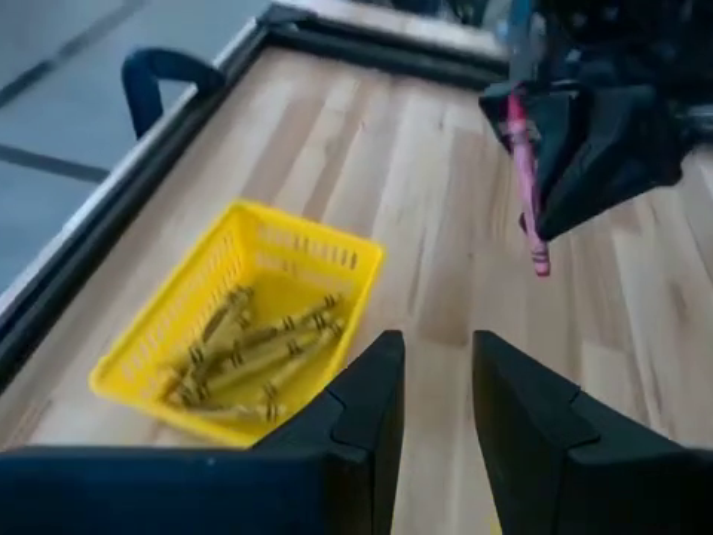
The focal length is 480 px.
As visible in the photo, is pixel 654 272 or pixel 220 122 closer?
pixel 654 272

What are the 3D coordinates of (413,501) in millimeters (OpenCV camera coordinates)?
(33, 136, 275)

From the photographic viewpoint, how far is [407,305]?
0.366 m

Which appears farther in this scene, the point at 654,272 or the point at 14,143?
the point at 14,143

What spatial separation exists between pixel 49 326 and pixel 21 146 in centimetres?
181.5

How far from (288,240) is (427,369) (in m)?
0.132

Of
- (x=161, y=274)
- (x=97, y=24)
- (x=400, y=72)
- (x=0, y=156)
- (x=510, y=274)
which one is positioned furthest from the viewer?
(x=97, y=24)

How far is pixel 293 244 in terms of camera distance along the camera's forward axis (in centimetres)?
34.5

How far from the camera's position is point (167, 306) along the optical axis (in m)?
0.290

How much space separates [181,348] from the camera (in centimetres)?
31.0

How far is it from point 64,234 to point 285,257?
0.538ft

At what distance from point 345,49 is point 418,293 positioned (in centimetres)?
36.8

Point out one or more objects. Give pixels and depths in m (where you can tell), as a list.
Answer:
- wooden table (692, 342): 0.365 m
- red crayon (528, 183)

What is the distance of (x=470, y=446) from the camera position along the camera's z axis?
0.977 ft

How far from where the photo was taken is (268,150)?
472 millimetres

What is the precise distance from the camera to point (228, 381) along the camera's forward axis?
0.303 meters

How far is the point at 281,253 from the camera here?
0.353 m

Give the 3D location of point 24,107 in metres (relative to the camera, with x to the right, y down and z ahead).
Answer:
(-1.257, -0.607, 1.934)
